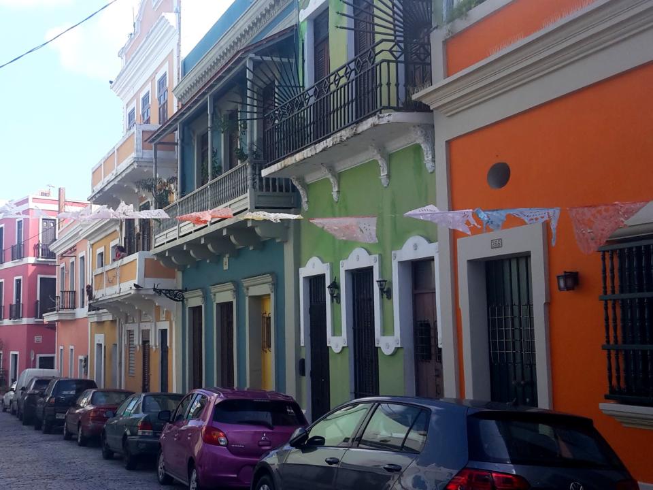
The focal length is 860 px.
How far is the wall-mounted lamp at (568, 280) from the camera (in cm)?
893.0
